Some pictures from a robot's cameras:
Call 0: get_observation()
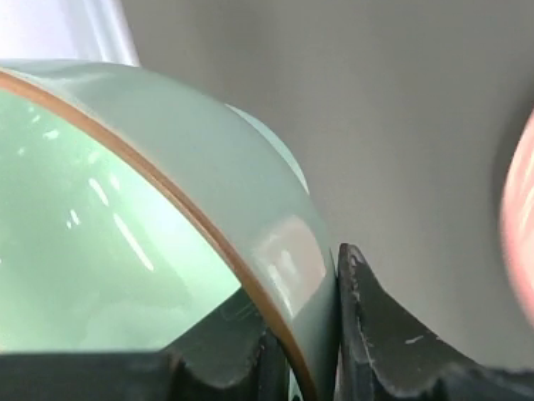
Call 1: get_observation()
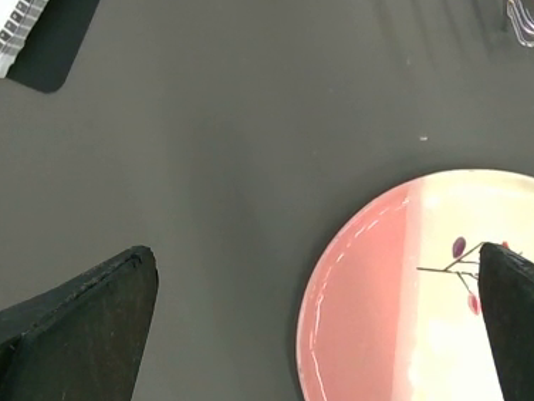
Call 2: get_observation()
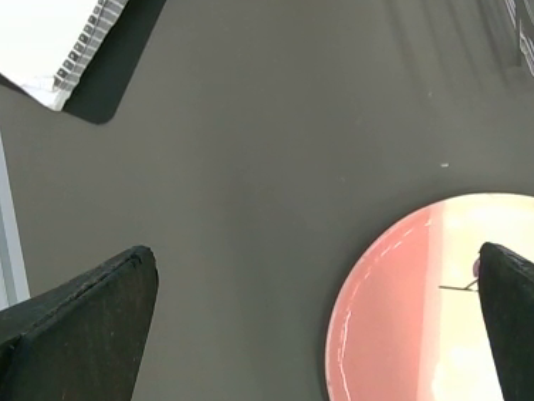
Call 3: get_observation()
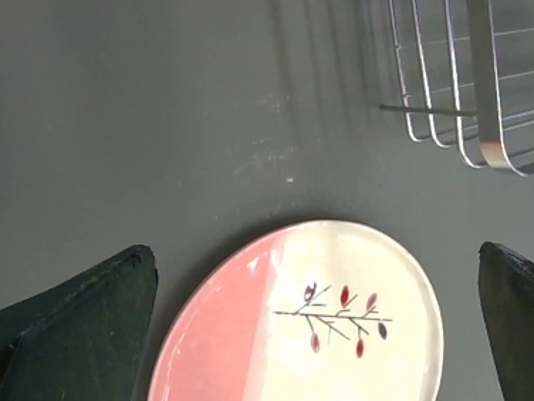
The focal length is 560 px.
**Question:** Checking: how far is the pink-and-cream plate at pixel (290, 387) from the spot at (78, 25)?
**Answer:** 23.7 cm.

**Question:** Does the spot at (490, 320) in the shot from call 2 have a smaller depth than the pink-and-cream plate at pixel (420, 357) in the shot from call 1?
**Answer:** Yes.

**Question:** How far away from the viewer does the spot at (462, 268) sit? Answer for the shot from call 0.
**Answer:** 30.0 cm.

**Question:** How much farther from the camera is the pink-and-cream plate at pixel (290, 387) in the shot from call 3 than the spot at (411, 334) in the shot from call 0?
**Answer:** 26.0 cm.

